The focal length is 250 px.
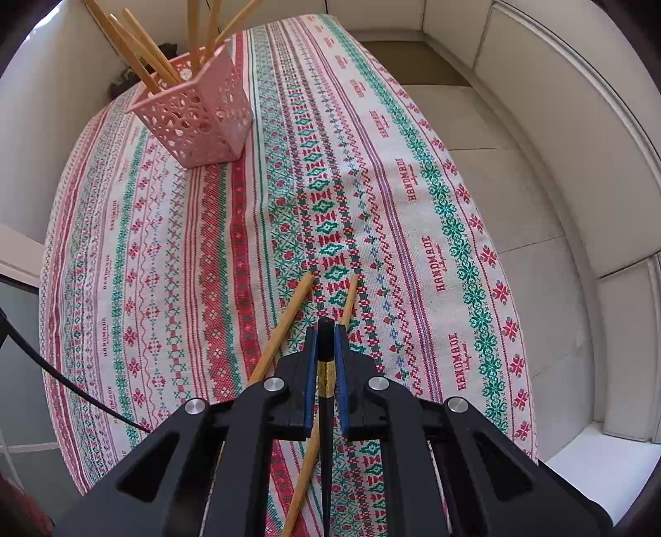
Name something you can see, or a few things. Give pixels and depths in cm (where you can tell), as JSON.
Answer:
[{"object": "pink perforated holder", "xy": [196, 115], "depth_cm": 14.9}, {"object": "tiled floor", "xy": [516, 186], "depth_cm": 50.8}, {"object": "gold band", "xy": [326, 371]}]

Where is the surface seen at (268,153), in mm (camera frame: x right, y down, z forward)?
(-52, -108, 208)

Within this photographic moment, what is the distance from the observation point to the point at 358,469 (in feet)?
0.438

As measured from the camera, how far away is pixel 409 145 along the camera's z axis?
0.636ft

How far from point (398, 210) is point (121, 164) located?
35.2cm

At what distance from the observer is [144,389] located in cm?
16.2

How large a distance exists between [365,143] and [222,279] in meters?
0.162

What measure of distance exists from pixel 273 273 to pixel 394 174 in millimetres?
119

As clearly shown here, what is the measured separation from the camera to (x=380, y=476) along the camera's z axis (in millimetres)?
130

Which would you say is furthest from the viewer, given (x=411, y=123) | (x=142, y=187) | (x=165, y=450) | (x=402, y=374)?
(x=142, y=187)

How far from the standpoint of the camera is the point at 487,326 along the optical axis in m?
0.148

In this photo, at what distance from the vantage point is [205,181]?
0.687 feet

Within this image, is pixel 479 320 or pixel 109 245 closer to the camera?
pixel 479 320

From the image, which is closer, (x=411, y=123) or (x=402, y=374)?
(x=402, y=374)

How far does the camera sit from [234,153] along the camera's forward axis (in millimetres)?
202

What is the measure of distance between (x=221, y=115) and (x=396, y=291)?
191mm

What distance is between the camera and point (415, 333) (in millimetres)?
155

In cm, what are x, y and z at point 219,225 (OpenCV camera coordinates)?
(-8.6, -3.9, 19.3)
